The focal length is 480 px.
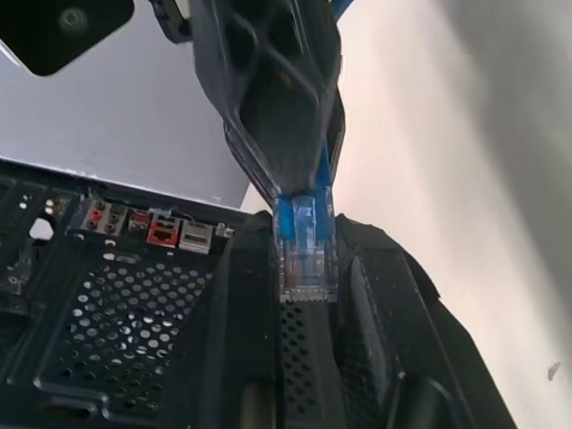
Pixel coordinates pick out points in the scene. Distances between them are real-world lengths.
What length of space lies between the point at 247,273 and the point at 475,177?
14.4cm

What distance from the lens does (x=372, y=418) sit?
68 millimetres

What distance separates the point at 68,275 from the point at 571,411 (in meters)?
0.239

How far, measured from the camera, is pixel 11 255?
260mm

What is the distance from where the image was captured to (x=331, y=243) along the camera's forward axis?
0.086m

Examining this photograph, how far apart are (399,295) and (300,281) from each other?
2.0 centimetres

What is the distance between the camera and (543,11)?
6.25 inches

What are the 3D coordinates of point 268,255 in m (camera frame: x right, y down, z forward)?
(-0.003, 0.007, 0.078)

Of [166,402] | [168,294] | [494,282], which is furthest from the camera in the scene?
[168,294]

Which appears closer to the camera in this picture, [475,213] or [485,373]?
[485,373]

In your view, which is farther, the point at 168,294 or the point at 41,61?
the point at 168,294

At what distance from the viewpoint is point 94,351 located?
0.751 ft

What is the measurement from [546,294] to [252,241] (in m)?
0.108

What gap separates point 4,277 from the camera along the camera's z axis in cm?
24.7

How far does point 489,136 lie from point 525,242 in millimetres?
48

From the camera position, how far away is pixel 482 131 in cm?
18.9

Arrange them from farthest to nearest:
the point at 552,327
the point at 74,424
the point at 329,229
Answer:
the point at 74,424 → the point at 552,327 → the point at 329,229

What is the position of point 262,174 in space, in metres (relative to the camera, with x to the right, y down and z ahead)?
(-0.005, -0.008, 0.089)

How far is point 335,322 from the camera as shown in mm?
84

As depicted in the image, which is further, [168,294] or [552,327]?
[168,294]

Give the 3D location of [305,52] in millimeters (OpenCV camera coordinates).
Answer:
(3, -29, 83)

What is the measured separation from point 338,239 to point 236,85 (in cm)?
3.3

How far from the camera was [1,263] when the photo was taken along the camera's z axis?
0.254 m
